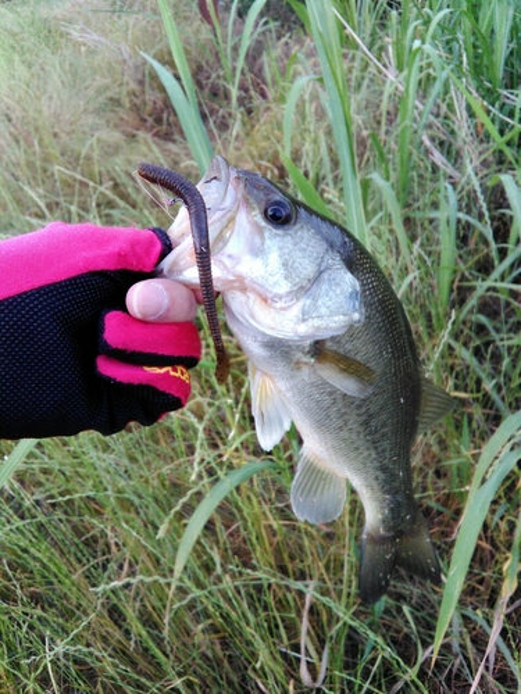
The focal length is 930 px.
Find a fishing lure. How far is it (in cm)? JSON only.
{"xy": [197, 246], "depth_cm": 42.7}
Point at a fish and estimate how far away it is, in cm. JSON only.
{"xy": [321, 360], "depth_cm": 50.4}
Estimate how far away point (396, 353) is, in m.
0.524
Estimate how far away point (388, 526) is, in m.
0.573
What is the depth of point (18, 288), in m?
0.473
